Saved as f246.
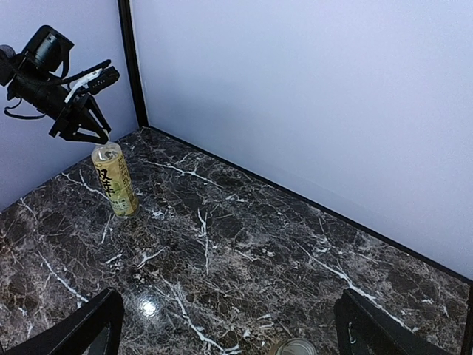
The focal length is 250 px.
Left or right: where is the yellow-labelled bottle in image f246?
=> left
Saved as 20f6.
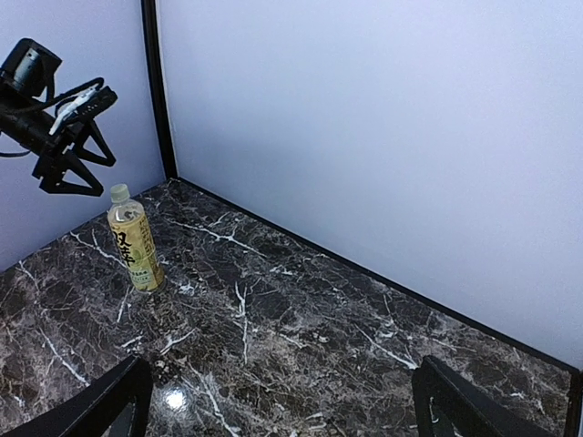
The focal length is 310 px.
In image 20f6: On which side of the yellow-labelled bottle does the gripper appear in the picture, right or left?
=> right
